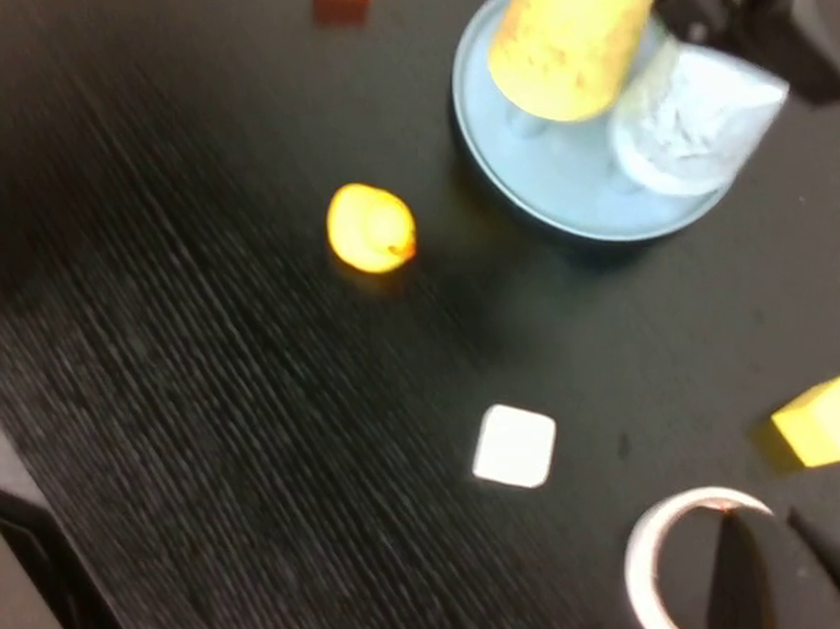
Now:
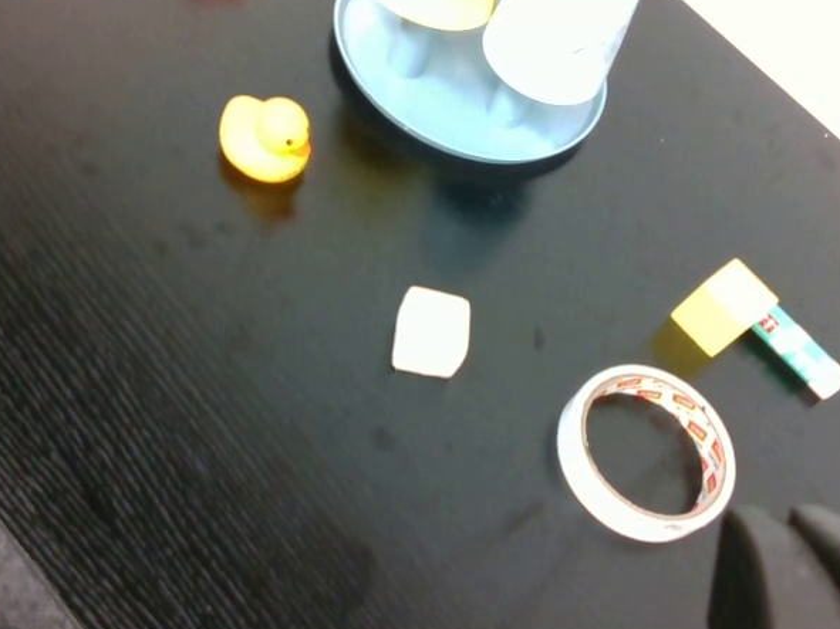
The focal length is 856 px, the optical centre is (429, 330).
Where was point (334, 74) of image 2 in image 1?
[451, 135]
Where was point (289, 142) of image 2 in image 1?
[391, 248]
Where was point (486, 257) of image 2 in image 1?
[583, 350]
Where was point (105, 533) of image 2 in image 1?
out of view
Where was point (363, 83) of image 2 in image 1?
[477, 152]
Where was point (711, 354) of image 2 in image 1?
[808, 464]
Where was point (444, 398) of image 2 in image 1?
[521, 508]
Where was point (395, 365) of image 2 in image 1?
[476, 474]
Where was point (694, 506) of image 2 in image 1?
out of view
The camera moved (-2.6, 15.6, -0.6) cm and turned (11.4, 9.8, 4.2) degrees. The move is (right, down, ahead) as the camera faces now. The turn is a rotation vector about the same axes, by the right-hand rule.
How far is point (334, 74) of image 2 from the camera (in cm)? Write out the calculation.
Match in image 1: (451, 135)
Lens distortion: small
Corrected for the turn = (451, 135) rotated by (-11.4, -9.8, -4.2) degrees = (297, 312)
Parallax in y = 312 - 74 = 238 px
Pixels from centre = 312 - 330 = -18 px
Depth = (focal length * move down - pixels from centre * move ahead) / parallax = (856 * 15.6 - (-18) * (-0.6)) / 238 = (13353.6 - 10.8) / 238 = 13342.8 / 238 = 56.1 cm
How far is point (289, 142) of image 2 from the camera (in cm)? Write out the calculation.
Match in image 1: (391, 248)
Lens distortion: small
Corrected for the turn = (391, 248) rotated by (-11.4, -9.8, -4.2) degrees = (241, 428)
Parallax in y = 428 - 142 = 286 px
Pixels from centre = 428 - 330 = 98 px
Depth = (focal length * move down - pixels from centre * move ahead) / parallax = (856 * 15.6 - 98 * (-0.6)) / 286 = (13353.6 - (-58.8)) / 286 = 13412.4 / 286 = 46.9 cm
